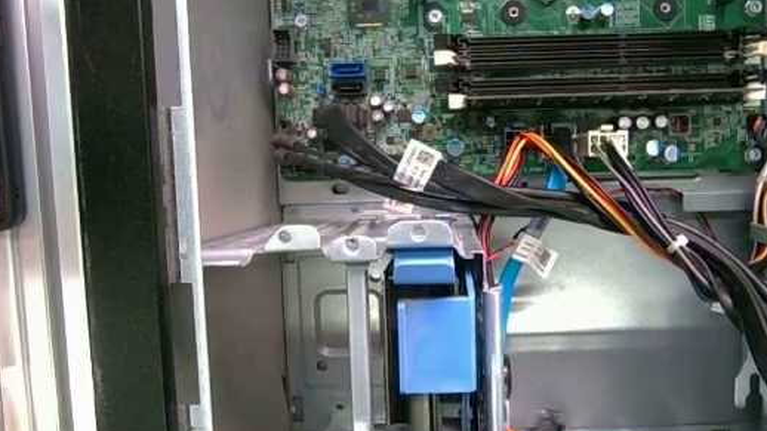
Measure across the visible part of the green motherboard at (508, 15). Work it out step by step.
Real size ≈ 24.4 cm
Opposite edges: (273, 15), (766, 15)
Size in the image = 766 - 273 = 493 px
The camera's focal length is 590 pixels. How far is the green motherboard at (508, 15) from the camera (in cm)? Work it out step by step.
Depth = focal length * real size / size in the image = 590 * 24.4 / 493 = 29.2 cm
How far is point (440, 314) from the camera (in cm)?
15.9
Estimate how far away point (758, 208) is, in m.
0.280
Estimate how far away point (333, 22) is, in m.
0.290
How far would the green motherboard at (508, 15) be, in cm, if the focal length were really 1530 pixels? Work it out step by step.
Depth = focal length * real size / size in the image = 1530 * 24.4 / 493 = 75.7 cm
